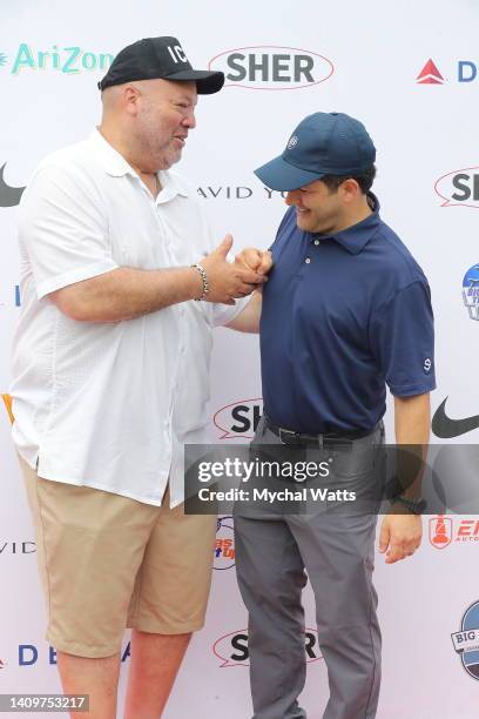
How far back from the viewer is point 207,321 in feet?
8.06

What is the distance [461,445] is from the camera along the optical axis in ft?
9.41

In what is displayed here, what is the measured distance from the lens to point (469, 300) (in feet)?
9.21

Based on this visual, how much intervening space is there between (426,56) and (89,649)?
1792 mm

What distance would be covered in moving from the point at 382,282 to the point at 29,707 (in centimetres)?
168

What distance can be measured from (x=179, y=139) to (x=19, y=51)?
656mm

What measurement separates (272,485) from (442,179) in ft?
3.36

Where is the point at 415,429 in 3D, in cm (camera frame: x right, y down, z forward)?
(39, 16, 219)

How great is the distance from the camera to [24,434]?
2264 millimetres

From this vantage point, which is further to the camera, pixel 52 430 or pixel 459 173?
pixel 459 173

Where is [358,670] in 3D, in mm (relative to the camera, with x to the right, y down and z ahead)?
(279, 726, 2285)

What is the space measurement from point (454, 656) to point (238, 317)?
4.11 feet

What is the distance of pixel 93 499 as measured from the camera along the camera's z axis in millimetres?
2209

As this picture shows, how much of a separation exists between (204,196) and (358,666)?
1316mm

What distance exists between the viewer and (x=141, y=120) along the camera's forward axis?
2.24m

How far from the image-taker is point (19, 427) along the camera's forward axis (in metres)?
2.29

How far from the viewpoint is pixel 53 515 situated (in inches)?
87.2

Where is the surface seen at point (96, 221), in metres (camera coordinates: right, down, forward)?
(-0.31, -0.30, 2.15)

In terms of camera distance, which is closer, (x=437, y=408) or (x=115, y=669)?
(x=115, y=669)

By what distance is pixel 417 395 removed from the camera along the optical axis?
2.16 meters
